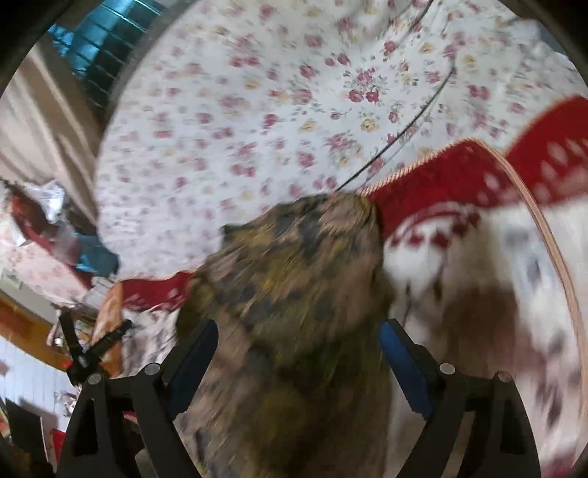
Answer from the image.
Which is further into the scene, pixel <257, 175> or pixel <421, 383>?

pixel <257, 175>

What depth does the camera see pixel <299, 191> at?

40 cm

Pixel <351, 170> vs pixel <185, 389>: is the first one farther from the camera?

yes

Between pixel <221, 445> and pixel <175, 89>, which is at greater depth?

pixel <175, 89>

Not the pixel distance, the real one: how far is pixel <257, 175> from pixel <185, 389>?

40 cm

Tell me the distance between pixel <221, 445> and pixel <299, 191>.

44 cm

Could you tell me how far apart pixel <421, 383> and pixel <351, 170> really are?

34 cm

